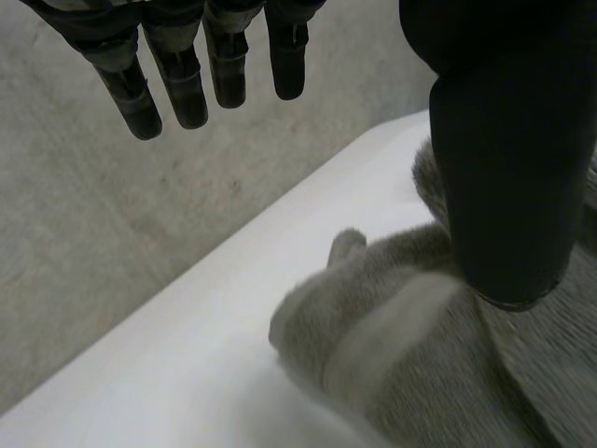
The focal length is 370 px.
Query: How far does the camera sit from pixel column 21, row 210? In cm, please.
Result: 50.2
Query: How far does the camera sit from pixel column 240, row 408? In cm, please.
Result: 27.3
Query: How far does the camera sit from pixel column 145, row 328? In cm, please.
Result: 50.4
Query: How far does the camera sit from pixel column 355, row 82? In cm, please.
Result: 93.2
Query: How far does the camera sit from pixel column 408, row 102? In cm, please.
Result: 107.0
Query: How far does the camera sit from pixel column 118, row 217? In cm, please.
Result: 57.8
